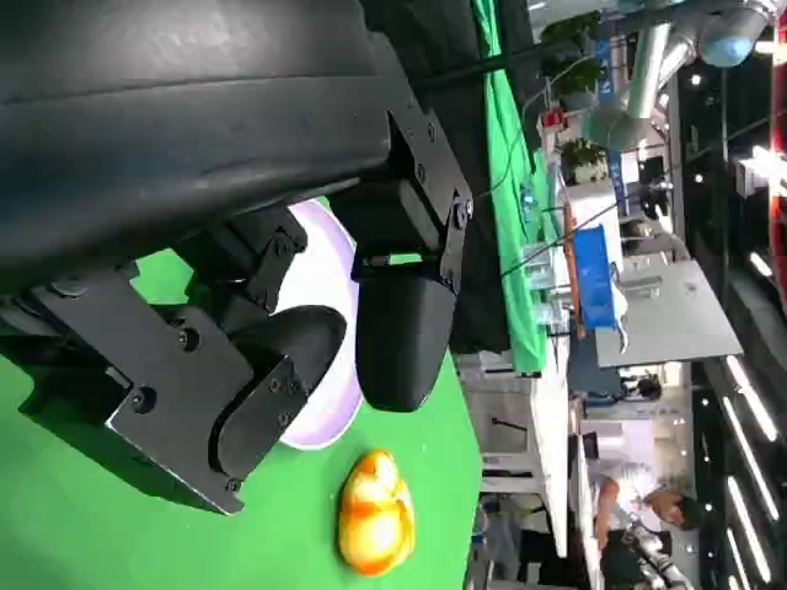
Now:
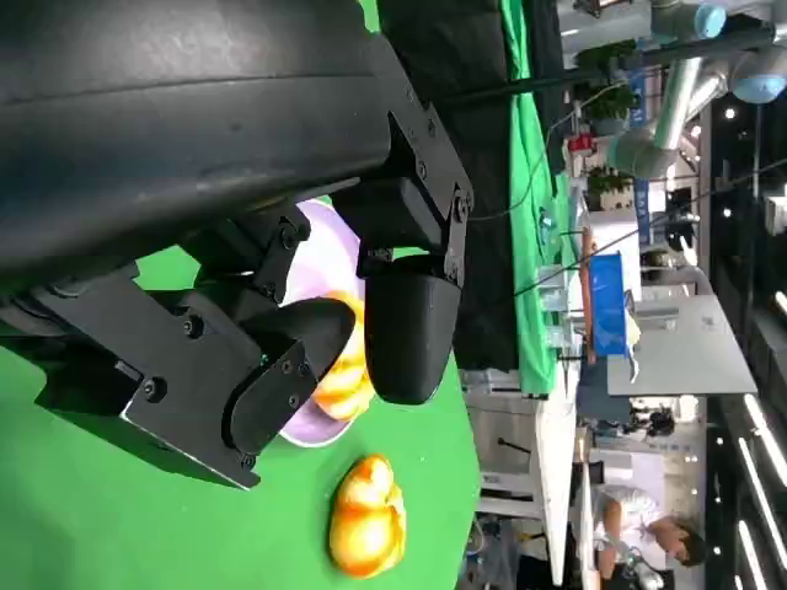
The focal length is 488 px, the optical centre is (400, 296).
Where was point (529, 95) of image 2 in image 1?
[502, 72]
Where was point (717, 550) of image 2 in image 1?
[708, 506]
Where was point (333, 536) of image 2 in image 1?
[342, 536]
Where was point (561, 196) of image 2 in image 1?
[539, 173]
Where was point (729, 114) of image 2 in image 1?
[695, 81]
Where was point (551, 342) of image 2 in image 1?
[540, 320]
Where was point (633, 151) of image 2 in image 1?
[608, 123]
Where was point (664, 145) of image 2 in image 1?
[638, 115]
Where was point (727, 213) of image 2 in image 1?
[698, 179]
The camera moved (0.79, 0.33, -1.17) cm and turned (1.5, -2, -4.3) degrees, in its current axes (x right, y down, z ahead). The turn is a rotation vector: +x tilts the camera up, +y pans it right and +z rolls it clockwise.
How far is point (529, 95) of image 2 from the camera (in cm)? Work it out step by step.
Match in image 1: (502, 72)
Lens distortion: small
Without the rotation = (502, 72) rotated by (-1.5, 2, 4.3) degrees = (535, 94)
Parallax in x = 535 - 529 = 6 px, too small to triangulate
Estimated depth ~ 99.4 cm
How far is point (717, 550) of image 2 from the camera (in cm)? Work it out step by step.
Match in image 1: (708, 506)
Lens distortion: small
Without the rotation = (708, 506) rotated by (-1.5, 2, 4.3) degrees = (719, 550)
Parallax in x = 719 - 717 = 2 px, too small to triangulate
Estimated depth ~ 356.7 cm
